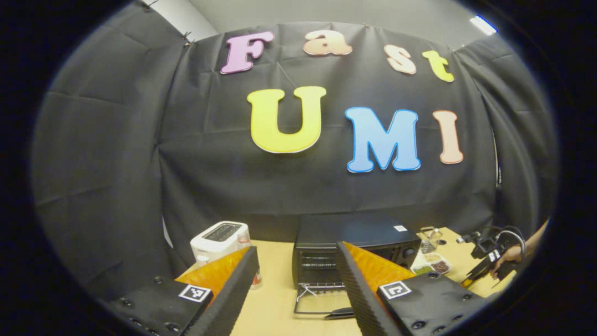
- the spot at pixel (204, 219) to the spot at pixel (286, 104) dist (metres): 0.77
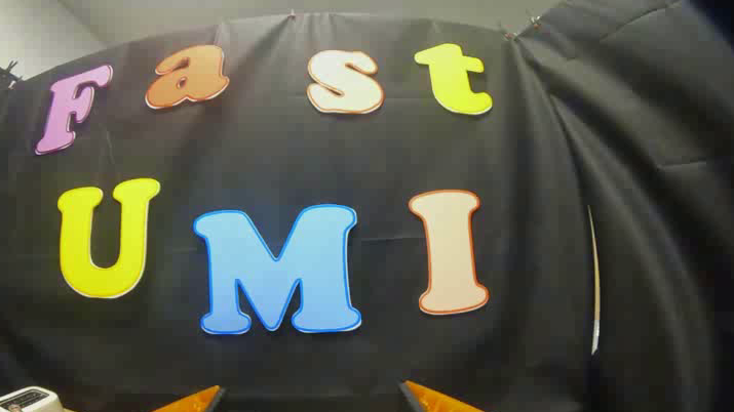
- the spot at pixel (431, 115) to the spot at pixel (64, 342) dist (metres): 1.12
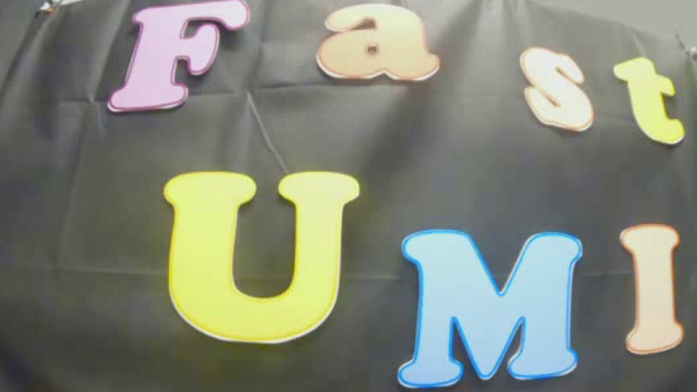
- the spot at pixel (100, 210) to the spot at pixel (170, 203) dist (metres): 0.16
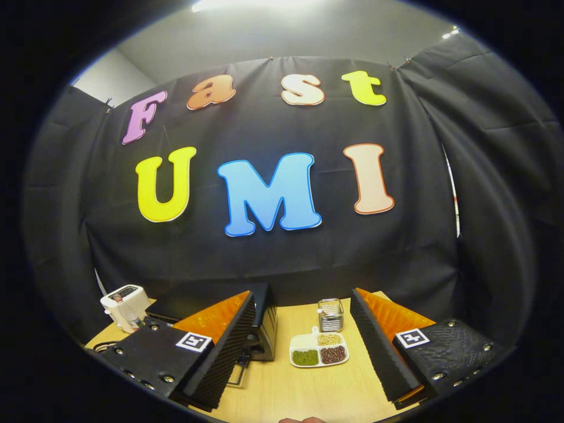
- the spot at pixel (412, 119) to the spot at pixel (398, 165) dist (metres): 0.28
